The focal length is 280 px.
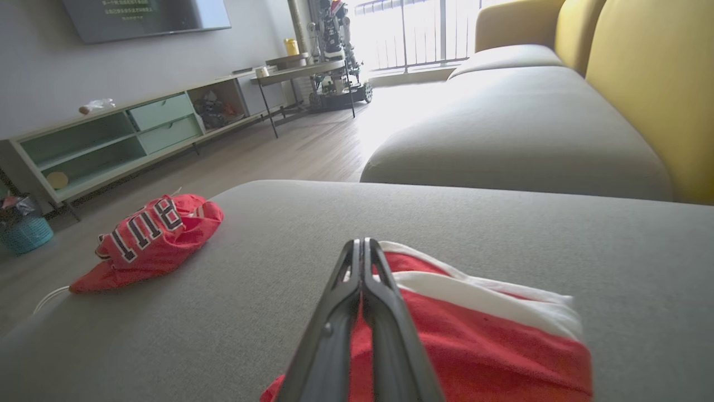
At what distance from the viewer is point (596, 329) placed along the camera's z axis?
6.74 inches

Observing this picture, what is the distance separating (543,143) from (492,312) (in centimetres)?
45.7

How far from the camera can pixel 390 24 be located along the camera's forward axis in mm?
2840

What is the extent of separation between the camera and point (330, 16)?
224.4 centimetres

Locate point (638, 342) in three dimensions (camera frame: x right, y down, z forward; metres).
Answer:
(0.174, 0.088, 0.159)

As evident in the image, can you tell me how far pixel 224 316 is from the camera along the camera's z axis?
247 mm

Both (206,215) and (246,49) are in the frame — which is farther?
(246,49)

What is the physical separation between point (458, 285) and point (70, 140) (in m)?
2.12

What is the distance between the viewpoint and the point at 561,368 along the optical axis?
5.03 inches

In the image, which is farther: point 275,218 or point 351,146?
point 351,146

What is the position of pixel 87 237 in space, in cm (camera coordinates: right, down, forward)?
(-129.9, 18.5, 128.0)

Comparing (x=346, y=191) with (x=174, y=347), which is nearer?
(x=174, y=347)

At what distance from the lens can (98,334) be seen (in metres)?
0.26

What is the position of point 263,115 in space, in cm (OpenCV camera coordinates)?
(-77.2, -69.5, 228.8)

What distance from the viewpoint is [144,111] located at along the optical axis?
154.9cm

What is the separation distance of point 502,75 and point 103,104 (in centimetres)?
198.6

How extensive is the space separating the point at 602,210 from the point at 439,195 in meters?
0.17

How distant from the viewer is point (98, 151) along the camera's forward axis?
156.5 cm

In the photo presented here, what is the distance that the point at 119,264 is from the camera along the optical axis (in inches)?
11.51

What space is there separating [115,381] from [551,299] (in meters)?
0.34

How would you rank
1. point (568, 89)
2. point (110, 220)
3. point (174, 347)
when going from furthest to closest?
point (110, 220) → point (568, 89) → point (174, 347)

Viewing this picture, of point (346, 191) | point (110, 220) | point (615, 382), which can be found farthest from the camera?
point (110, 220)

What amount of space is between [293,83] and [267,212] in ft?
8.08
